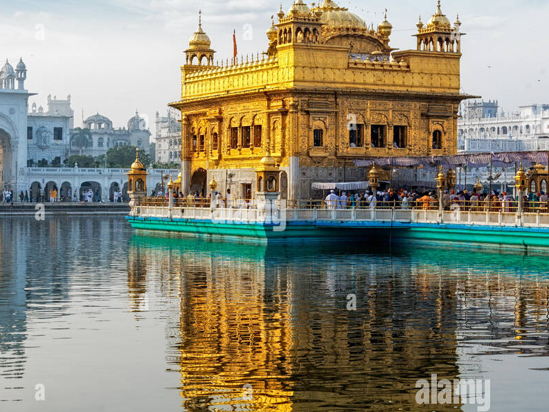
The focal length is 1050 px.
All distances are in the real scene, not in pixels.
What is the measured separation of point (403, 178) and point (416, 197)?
3597mm

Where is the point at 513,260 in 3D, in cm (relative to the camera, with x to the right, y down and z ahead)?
(691, 159, 3059)

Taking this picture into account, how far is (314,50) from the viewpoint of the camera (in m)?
42.8

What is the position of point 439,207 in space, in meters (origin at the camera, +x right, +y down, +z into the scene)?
(5.78, 0.05, 36.93)

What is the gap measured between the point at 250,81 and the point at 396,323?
2933 centimetres

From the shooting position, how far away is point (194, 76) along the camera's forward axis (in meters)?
50.7

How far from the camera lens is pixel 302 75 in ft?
140

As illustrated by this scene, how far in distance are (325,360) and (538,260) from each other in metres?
18.1

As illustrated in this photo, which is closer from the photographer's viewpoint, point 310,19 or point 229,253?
point 229,253

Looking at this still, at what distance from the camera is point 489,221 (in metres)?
34.5

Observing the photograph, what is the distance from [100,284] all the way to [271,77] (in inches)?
839

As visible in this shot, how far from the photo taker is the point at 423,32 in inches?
1808

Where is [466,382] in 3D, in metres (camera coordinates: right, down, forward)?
(2.26, 2.08, 12.38)

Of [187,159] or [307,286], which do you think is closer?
[307,286]

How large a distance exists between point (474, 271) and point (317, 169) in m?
16.7

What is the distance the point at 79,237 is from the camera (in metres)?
46.0

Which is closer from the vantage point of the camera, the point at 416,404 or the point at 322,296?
the point at 416,404

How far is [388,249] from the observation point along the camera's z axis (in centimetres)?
3652

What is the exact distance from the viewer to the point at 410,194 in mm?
41627

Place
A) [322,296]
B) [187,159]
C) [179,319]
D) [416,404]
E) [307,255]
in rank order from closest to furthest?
[416,404] → [179,319] → [322,296] → [307,255] → [187,159]

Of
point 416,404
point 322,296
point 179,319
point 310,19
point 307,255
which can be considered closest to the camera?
point 416,404

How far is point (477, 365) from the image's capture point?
13587 mm

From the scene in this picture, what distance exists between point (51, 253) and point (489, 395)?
25409 mm
